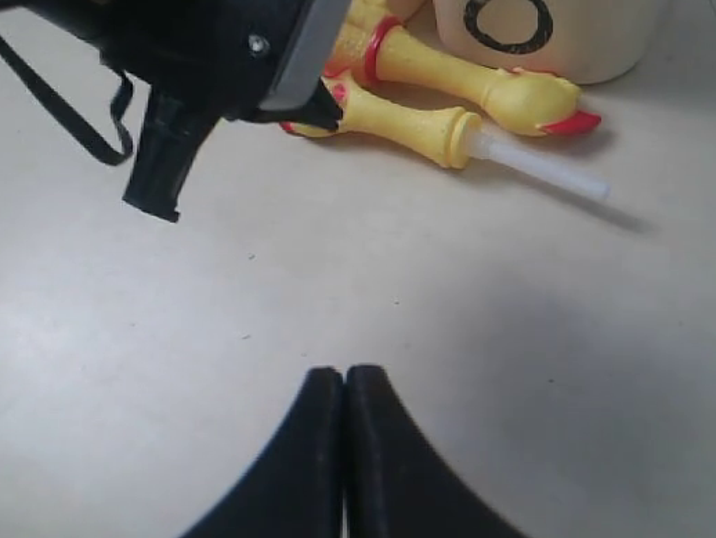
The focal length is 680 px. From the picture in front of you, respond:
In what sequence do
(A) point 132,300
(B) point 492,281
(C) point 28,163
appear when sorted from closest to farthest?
1. (B) point 492,281
2. (A) point 132,300
3. (C) point 28,163

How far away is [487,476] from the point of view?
351 millimetres

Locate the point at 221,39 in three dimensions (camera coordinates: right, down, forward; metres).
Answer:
(-0.045, -0.076, 0.223)

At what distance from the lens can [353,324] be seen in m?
0.41

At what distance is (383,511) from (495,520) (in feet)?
0.04

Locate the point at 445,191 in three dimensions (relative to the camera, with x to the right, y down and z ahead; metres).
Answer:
(0.059, -0.052, 0.459)

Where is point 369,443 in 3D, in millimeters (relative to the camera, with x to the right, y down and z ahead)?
(2, 23, 91)

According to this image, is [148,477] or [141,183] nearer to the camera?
[141,183]

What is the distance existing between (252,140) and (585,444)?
0.32 metres

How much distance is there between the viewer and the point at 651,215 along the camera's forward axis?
42.3 cm

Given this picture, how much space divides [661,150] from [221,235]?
0.980 feet

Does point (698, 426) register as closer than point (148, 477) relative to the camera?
Yes

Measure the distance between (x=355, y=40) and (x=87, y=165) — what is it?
23.3cm

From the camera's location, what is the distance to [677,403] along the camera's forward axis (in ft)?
1.17

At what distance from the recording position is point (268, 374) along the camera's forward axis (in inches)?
15.84

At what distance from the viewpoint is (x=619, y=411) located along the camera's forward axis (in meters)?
0.36

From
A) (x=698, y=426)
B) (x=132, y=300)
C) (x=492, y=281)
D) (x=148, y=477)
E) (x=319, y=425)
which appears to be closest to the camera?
(x=319, y=425)

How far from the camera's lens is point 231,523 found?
0.239 feet

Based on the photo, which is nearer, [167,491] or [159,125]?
[159,125]

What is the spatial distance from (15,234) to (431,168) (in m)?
0.31

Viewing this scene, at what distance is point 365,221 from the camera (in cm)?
45.5

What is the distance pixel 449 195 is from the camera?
0.46m

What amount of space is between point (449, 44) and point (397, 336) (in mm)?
252
